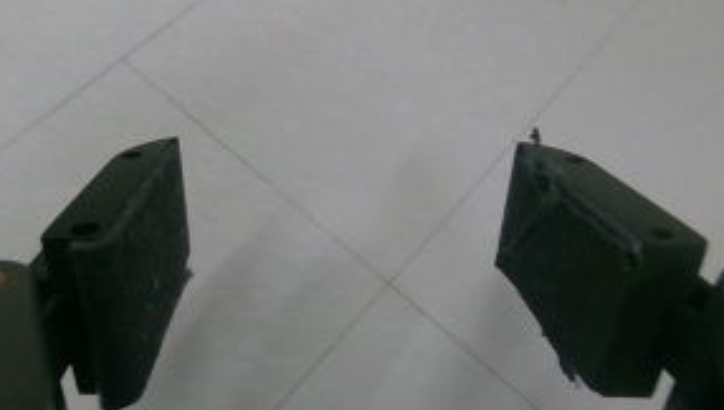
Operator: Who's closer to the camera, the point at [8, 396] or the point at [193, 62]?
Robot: The point at [8, 396]
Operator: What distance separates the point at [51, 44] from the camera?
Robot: 14.4 cm
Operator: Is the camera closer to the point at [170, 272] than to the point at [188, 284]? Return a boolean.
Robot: True
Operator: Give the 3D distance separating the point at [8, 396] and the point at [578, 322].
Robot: 7.8 cm
